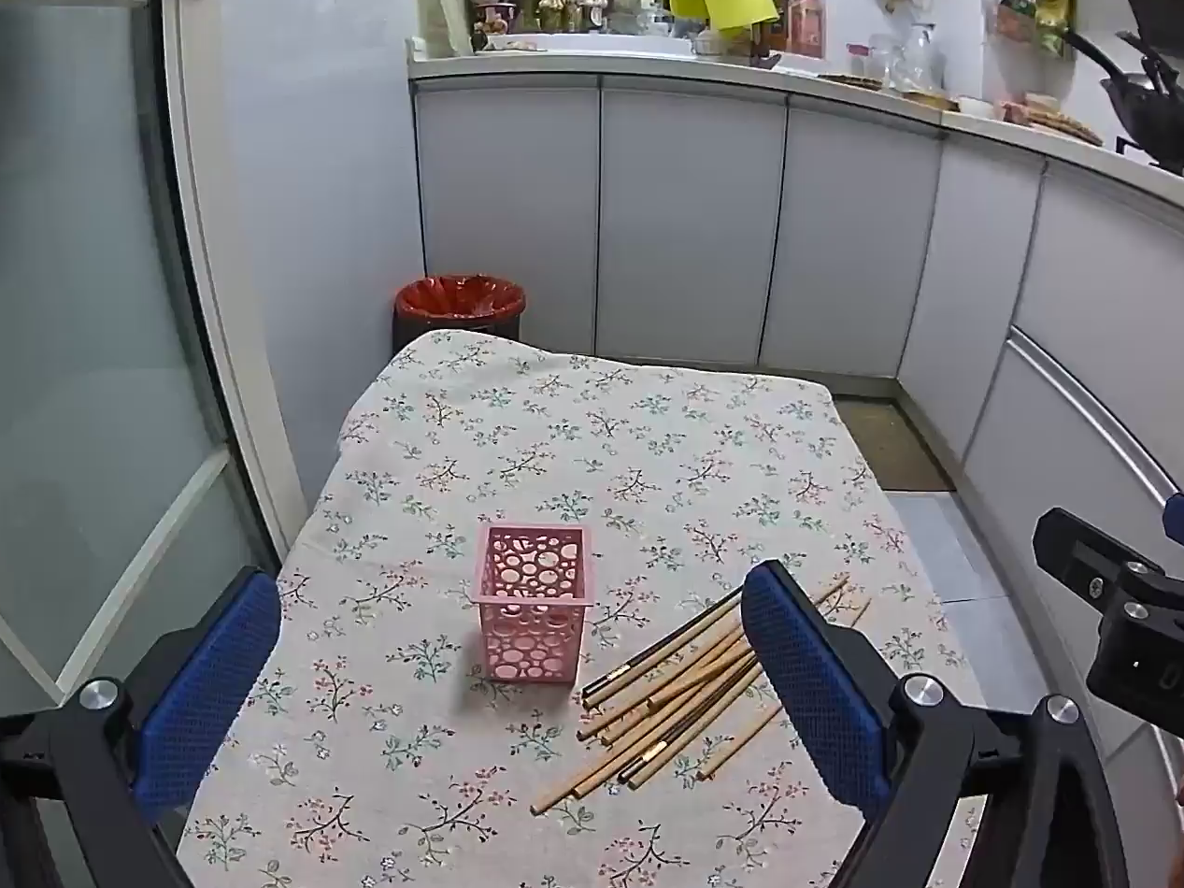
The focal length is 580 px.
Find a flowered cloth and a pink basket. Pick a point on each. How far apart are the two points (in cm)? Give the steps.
Flowered cloth: pixel (363, 842), depth ≈ 27.6 cm
Pink basket: pixel (534, 580), depth ≈ 41.6 cm
Difference across the image ≈ 17.9 cm
Depth difference = 41.6 − 27.6 = 14.0 cm
Total distance = √(difference across the image² + depth difference²) = √(17.9² + 14.0²) = 22.7 cm
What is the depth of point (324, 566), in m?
0.486
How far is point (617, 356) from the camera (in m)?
1.327
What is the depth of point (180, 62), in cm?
29.4
